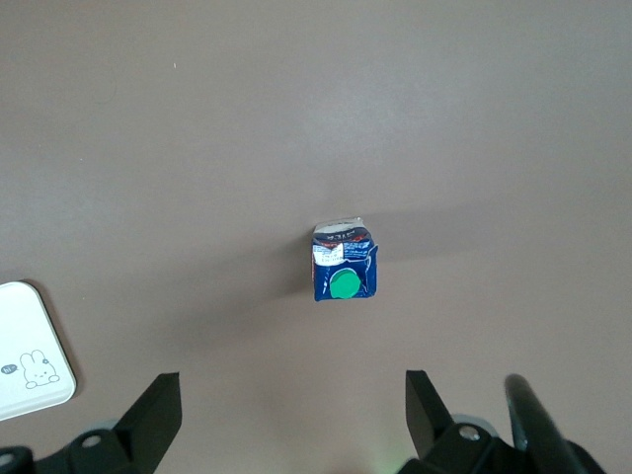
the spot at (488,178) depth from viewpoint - 593 mm
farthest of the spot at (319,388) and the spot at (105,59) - the spot at (319,388)
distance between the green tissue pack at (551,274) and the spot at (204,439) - can't see any green tissue pack
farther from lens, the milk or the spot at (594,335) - the spot at (594,335)
